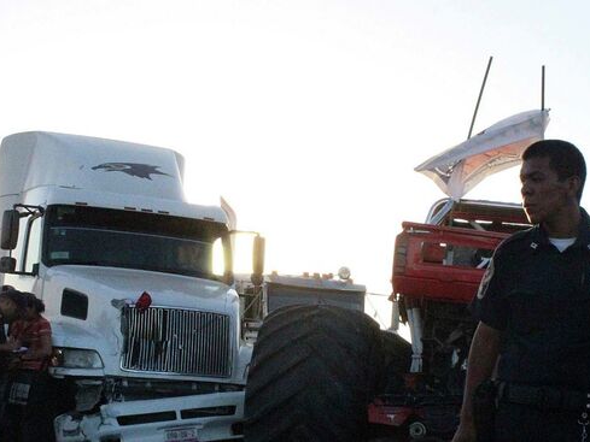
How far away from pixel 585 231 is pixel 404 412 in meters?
4.77

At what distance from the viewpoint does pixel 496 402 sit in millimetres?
5420

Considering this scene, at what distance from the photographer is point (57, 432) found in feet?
41.3

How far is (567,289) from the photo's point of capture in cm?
536

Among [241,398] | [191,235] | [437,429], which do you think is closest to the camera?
[437,429]

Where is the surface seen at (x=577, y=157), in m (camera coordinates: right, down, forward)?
(1.11, -0.25, 5.51)

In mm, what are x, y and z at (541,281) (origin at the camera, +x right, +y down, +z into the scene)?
(949, 233, 5417)

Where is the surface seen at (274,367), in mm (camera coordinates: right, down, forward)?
(-153, 1095, 10444)

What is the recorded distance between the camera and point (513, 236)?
5557 mm

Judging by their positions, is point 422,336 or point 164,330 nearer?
point 422,336

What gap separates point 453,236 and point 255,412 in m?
2.06

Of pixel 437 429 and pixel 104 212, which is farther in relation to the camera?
pixel 104 212

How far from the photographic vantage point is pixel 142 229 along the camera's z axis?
14.7m

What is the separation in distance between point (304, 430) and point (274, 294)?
12001 mm

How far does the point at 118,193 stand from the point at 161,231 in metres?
0.67

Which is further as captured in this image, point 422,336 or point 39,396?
point 39,396

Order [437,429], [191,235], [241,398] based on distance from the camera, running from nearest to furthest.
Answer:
[437,429] → [241,398] → [191,235]

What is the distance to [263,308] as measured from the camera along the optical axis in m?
21.0

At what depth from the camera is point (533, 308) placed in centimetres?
540

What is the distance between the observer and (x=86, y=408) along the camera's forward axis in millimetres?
12822

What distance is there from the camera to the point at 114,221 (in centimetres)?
1466

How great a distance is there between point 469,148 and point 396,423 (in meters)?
4.93

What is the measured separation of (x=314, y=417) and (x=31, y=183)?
7164 mm
